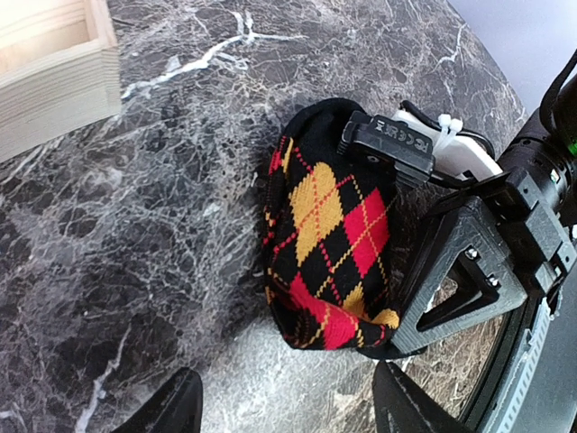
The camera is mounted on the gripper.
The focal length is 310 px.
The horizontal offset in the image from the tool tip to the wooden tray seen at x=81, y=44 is 3.1 inches to the left.
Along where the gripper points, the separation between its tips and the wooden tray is 1.7 inches.
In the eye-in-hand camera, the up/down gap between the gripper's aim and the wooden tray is 4.4 inches up.
